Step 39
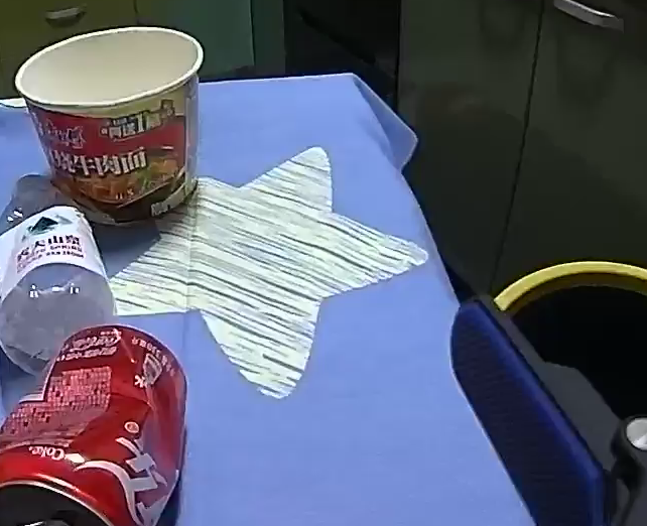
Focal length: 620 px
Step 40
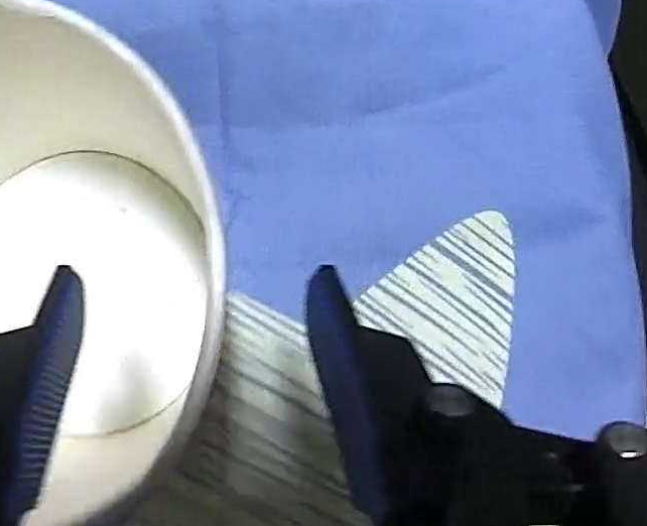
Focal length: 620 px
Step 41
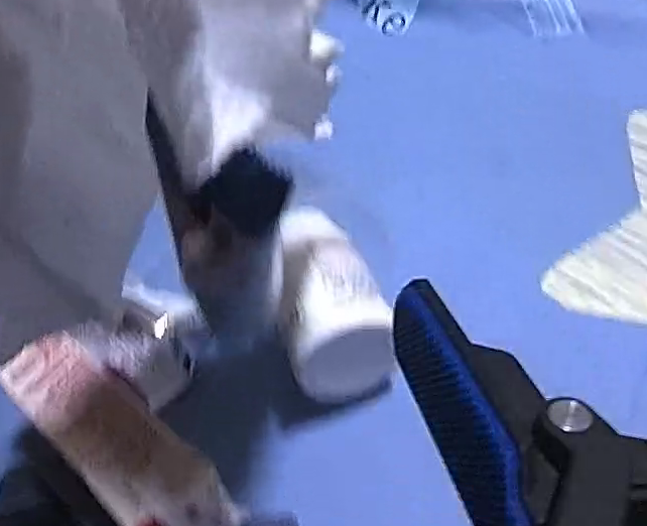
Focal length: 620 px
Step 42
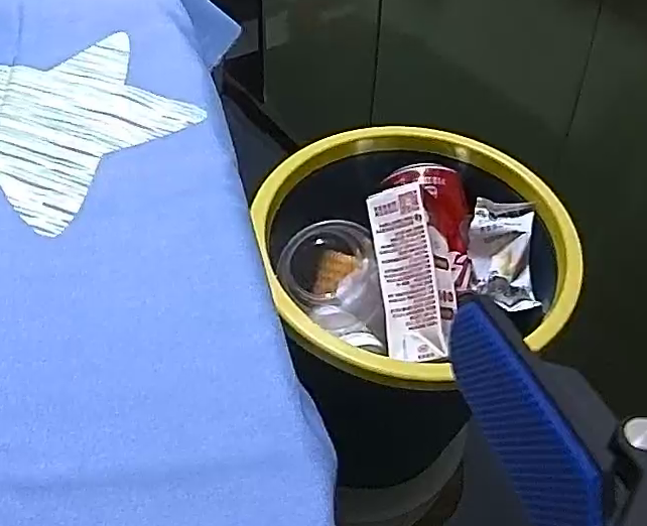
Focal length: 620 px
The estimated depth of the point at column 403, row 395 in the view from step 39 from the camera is 0.330 meters.
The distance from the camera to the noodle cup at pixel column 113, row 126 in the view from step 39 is 0.367 meters.
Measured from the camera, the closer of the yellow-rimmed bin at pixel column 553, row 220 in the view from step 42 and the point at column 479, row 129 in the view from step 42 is the yellow-rimmed bin at pixel column 553, row 220 in the view from step 42.
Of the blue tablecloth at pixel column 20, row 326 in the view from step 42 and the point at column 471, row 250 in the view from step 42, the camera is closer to the blue tablecloth at pixel column 20, row 326 in the view from step 42.
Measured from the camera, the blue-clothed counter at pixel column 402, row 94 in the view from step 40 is 0.217 meters away.
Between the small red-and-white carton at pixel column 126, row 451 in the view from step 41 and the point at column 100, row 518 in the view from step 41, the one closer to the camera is the small red-and-white carton at pixel column 126, row 451 in the view from step 41.
